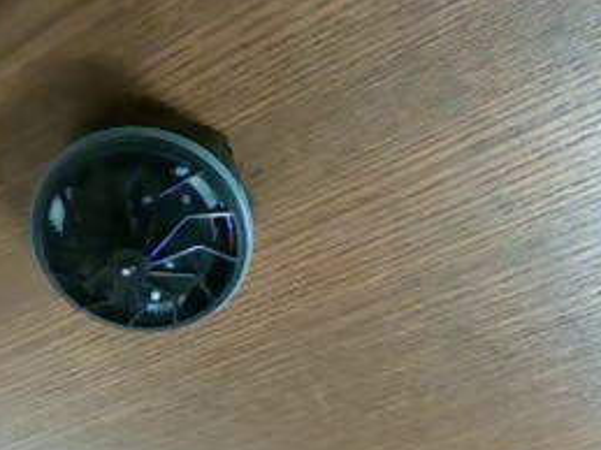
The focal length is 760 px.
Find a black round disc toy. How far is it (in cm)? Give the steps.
Pixel: (142, 212)
Edge pixels: (33, 228), (251, 228)
Apparent size = 251 - 33 = 218 px
True size ≈ 5.1 cm
Distance from the camera = focal length * true size / apparent size = 760 * 5.1 / 218 = 17.8 cm
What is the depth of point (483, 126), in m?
0.178
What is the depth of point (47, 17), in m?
0.178
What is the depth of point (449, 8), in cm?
16.7
